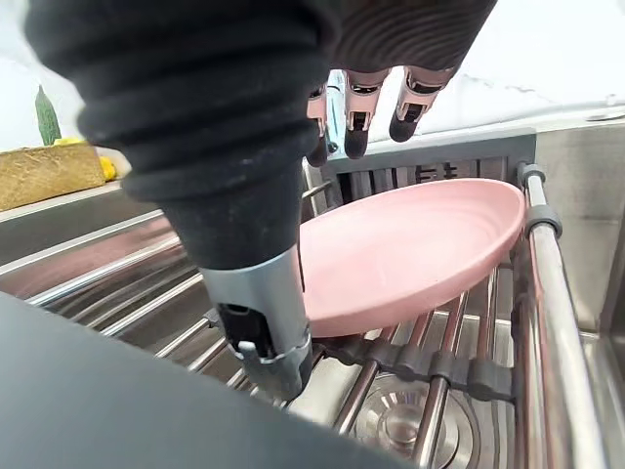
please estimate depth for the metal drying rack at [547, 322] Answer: 0.073 meters
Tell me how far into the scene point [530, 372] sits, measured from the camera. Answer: 0.068 meters
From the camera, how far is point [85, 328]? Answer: 0.071 meters
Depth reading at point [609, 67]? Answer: 0.303 meters
